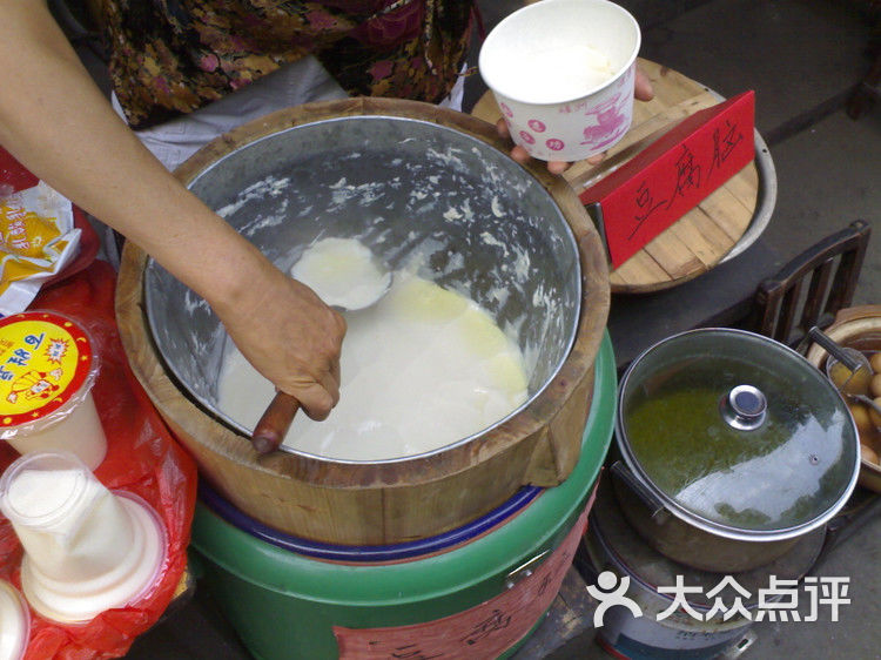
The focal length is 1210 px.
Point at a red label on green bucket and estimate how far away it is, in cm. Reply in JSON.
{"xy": [472, 623], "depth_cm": 115.8}
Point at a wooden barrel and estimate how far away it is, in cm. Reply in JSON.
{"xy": [405, 479], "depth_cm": 97.0}
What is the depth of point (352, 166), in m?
1.193
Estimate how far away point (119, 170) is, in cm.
95.2
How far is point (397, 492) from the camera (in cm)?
97.6
